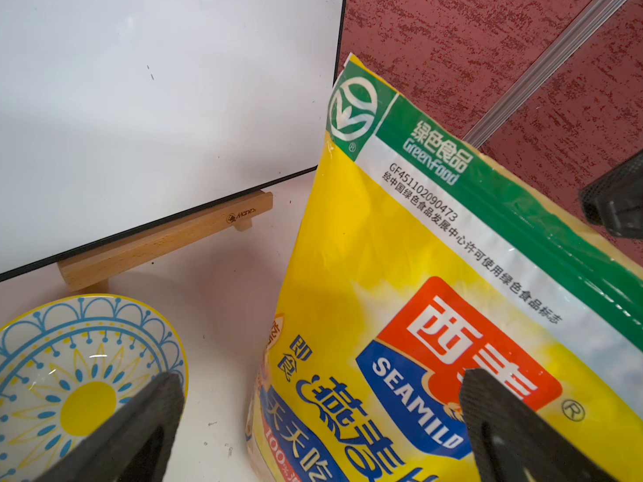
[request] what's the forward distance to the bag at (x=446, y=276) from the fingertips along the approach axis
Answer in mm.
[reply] About 55 millimetres along the axis.
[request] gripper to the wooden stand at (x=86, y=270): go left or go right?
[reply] Left, that's it.
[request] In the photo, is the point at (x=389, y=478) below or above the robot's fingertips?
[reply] The point at (x=389, y=478) appears below the robot's fingertips in the photo.
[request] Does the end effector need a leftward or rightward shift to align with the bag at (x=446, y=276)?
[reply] It's right for the bag at (x=446, y=276).
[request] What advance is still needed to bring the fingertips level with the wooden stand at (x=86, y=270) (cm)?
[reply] Still 11.2 centimetres.
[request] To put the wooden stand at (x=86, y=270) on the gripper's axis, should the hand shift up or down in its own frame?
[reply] Go down.
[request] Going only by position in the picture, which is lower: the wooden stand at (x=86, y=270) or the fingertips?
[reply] The fingertips are lower in the picture.
